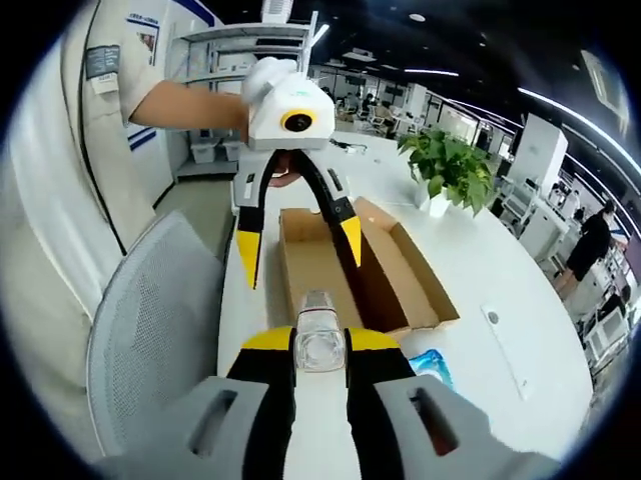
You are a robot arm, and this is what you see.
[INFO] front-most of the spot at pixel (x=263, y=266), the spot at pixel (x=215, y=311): The spot at pixel (x=215, y=311).
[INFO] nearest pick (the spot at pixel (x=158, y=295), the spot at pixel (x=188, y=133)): The spot at pixel (x=158, y=295).
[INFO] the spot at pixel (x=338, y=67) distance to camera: 4.95 meters.
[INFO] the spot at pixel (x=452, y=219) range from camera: 0.70 meters.
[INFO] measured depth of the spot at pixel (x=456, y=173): 0.54 meters.
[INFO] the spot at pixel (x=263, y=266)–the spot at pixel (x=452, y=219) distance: 0.70 meters.
